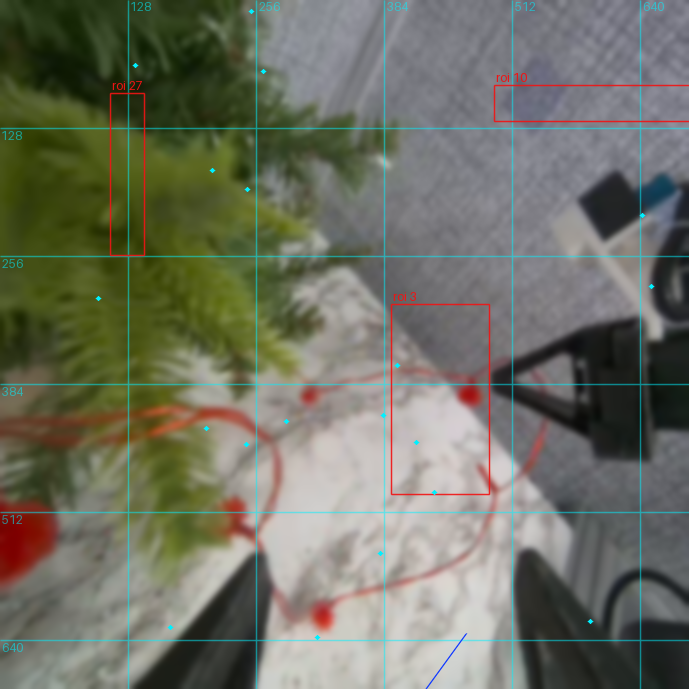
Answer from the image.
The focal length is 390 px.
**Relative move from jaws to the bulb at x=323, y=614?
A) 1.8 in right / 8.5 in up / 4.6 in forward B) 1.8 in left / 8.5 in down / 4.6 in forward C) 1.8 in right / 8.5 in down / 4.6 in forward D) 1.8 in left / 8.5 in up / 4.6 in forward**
B

